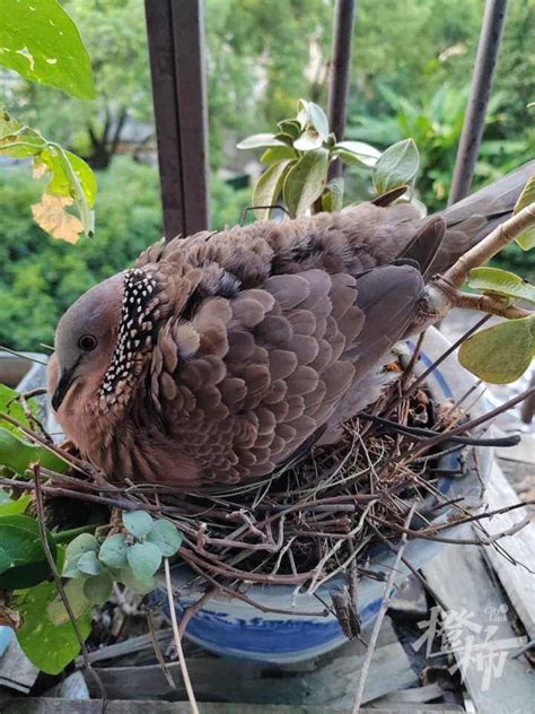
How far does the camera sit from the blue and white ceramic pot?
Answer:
Estimated at 465 mm.
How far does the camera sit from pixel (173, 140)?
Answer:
Estimated at 579 mm.
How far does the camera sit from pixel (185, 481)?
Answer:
Estimated at 450 mm.
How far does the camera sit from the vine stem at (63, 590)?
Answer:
Estimated at 404 mm.
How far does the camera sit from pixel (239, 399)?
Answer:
Estimated at 432 mm.
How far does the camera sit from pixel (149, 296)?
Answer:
Estimated at 461 mm.
